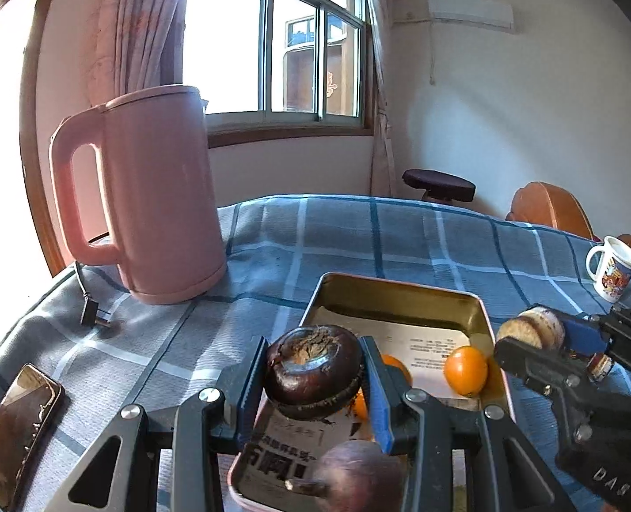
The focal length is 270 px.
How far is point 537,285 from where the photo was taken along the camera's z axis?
1.010ft

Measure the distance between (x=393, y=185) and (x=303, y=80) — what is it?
1.299 meters

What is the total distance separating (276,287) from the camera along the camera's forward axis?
0.293 metres

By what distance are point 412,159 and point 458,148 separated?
0.477 metres

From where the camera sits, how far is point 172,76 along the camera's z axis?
75.3 cm

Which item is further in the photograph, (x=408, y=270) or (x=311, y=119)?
(x=311, y=119)

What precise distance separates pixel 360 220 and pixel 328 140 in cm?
155.1

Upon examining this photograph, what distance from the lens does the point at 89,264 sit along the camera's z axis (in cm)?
21.3

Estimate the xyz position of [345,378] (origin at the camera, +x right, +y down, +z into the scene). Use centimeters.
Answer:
(1.1, 4.4, 9.0)

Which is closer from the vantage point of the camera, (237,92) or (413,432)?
(413,432)

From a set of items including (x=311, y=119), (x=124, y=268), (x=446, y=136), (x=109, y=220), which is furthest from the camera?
(x=446, y=136)

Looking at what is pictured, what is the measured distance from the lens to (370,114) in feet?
7.003

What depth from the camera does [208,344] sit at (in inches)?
8.50

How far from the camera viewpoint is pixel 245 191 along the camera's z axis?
1277mm

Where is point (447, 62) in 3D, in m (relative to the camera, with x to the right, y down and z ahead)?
(1.208, -1.799, 1.801)

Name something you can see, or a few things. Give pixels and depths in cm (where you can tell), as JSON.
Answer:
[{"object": "stool", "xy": [437, 186], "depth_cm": 190.4}, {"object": "printed mug", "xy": [612, 269]}, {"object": "pink kettle", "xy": [148, 194], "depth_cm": 22.3}, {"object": "purple round fruit", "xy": [353, 481], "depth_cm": 8.7}, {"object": "dark brown water chestnut", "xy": [312, 371]}, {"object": "phone", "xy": [15, 437]}]

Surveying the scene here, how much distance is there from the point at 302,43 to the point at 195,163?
1713 mm

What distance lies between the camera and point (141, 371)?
17.8 cm
